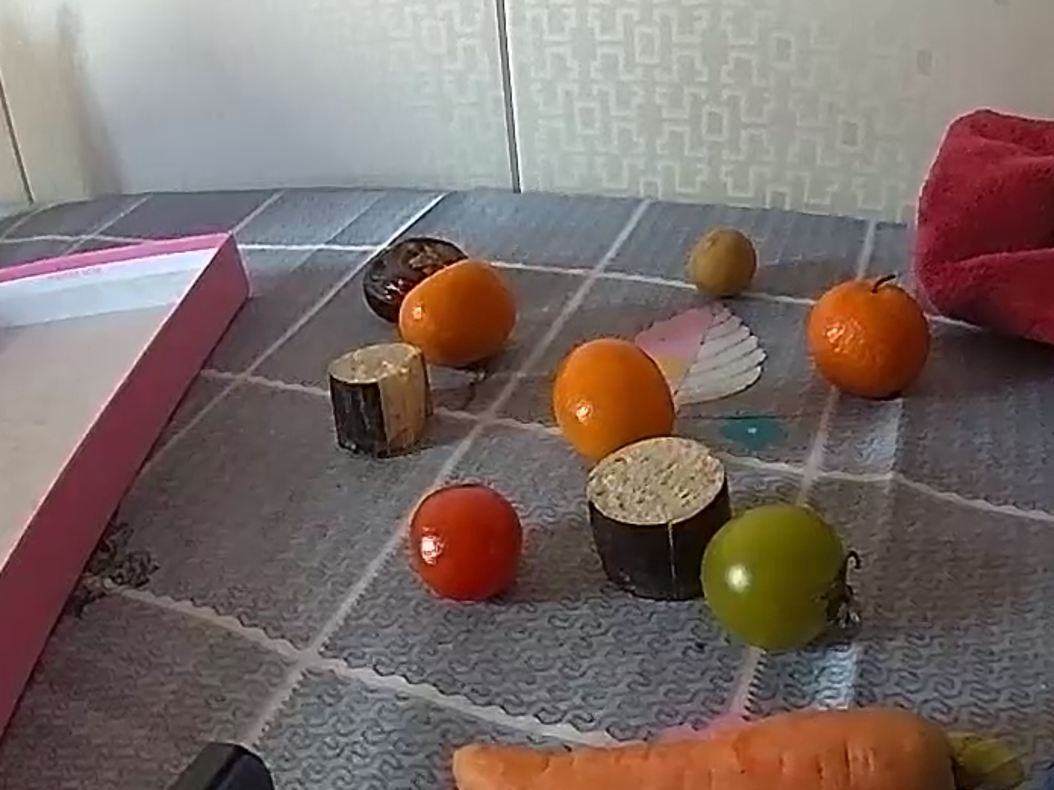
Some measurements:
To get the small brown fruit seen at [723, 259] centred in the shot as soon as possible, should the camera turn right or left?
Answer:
right
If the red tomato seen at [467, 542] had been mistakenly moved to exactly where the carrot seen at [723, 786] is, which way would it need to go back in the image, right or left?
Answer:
left
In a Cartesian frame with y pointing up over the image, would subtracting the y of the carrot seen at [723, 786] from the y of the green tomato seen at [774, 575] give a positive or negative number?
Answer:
positive
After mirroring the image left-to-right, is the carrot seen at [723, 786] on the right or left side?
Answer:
left
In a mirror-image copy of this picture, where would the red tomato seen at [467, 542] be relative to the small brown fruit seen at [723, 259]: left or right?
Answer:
right
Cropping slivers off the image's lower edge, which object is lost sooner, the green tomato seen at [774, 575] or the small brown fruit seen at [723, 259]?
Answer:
the green tomato
